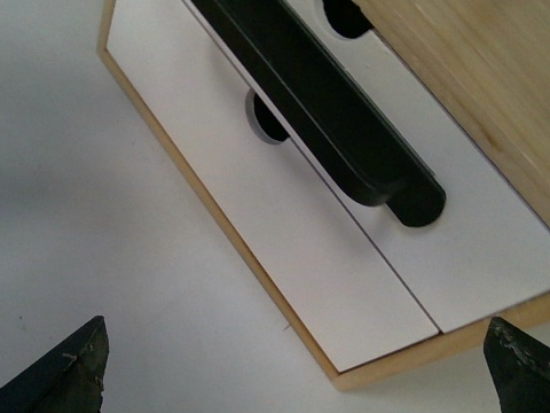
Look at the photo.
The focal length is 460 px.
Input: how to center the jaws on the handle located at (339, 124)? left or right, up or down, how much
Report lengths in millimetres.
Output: right by 34; up by 4
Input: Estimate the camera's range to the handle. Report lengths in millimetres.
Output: 214
